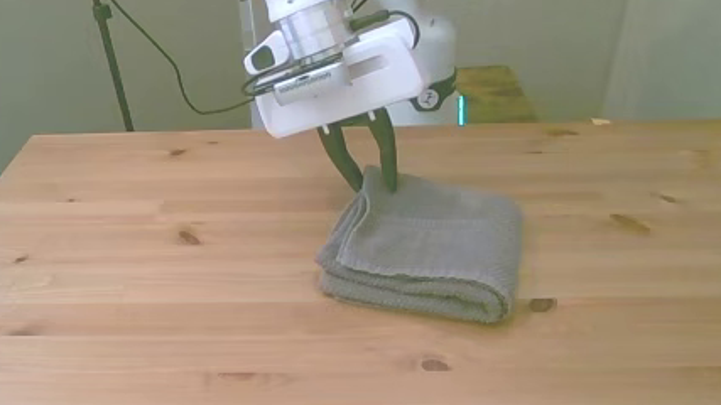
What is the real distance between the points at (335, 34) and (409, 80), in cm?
9.1
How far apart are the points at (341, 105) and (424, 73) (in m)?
0.10
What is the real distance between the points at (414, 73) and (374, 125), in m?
0.08
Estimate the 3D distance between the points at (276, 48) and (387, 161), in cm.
17.5
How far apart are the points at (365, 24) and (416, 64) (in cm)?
6.9
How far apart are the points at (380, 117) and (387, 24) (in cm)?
10.0
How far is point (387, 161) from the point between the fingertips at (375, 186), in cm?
4.4
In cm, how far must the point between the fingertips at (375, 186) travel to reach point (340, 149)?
6.1
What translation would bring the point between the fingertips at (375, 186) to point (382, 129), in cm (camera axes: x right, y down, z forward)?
0.4, -6.4, -4.4
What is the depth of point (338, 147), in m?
0.76
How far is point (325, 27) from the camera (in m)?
0.69
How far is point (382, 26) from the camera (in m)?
0.70
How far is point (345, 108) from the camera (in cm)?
73.4
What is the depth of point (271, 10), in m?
0.70
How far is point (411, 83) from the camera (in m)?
0.69
